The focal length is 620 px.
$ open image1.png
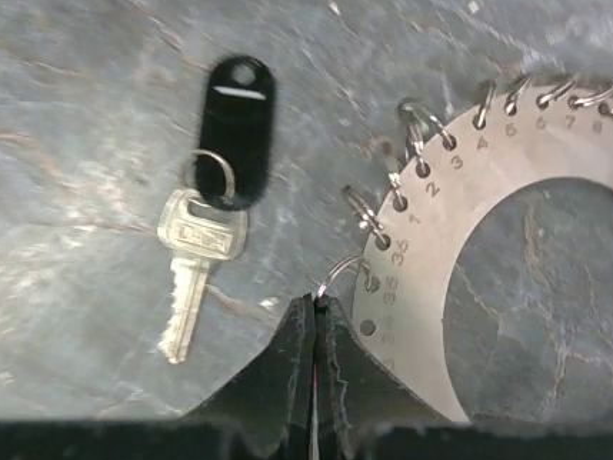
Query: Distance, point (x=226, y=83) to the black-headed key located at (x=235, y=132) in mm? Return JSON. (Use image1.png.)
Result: {"estimate_mm": 15}
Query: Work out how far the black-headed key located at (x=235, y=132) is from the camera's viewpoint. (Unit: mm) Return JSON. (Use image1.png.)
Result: {"estimate_mm": 192}
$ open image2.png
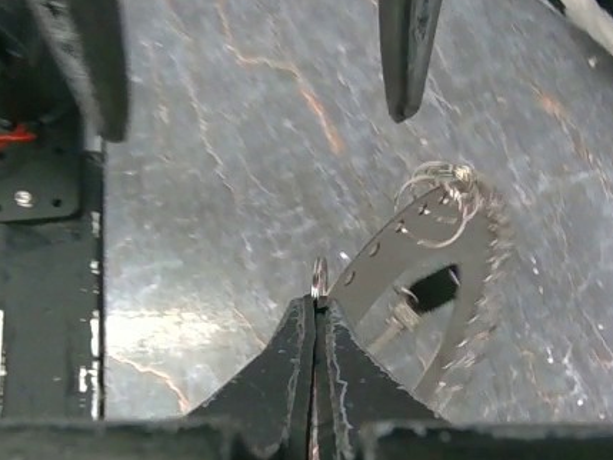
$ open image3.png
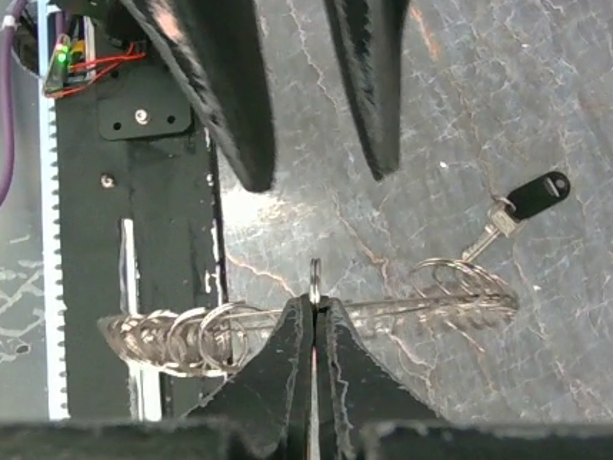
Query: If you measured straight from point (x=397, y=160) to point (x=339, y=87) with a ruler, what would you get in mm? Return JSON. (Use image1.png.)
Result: {"estimate_mm": 30}
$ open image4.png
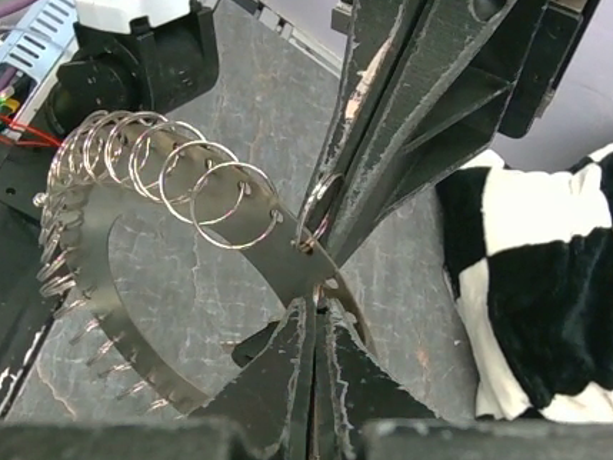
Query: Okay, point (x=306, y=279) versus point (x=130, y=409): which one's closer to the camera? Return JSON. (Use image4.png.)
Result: {"estimate": "point (x=306, y=279)"}
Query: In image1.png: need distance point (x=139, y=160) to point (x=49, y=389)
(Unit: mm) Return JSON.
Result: {"estimate_mm": 74}
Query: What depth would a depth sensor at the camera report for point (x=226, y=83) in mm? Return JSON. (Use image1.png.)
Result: {"estimate_mm": 193}
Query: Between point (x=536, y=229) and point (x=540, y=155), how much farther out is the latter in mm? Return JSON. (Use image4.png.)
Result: {"estimate_mm": 227}
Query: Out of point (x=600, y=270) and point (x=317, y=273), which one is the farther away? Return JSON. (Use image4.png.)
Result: {"estimate": "point (x=600, y=270)"}
